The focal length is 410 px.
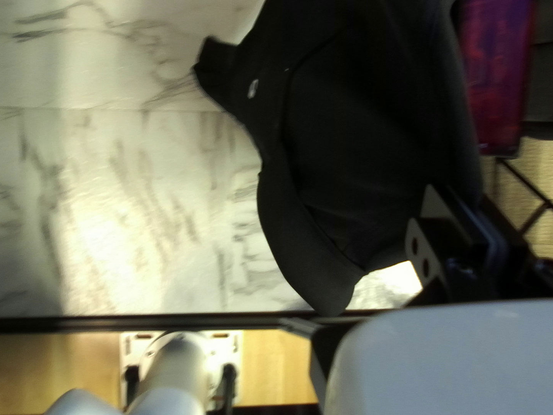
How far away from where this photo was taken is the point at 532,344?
0.069m

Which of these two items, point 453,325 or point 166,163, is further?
point 166,163

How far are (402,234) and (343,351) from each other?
10.8 cm

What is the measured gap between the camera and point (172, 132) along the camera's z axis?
0.624 metres

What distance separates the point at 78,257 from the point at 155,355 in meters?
0.190

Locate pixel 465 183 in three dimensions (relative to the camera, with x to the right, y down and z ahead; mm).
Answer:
(63, -8, 139)

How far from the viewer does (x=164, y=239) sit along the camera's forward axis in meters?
0.639

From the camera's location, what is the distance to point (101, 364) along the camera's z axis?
2.144ft

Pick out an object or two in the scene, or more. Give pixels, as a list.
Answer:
- shirt (370,131)

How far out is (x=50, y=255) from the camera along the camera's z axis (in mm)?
626

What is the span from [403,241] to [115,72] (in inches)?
22.17

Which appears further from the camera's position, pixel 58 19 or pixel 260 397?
pixel 260 397

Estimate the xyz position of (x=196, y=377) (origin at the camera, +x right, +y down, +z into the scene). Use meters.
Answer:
(-0.098, 0.209, 0.506)

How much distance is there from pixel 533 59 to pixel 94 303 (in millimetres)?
1084

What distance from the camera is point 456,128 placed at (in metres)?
0.142

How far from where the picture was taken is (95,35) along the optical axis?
1.977 ft

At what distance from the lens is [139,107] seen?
2.024ft
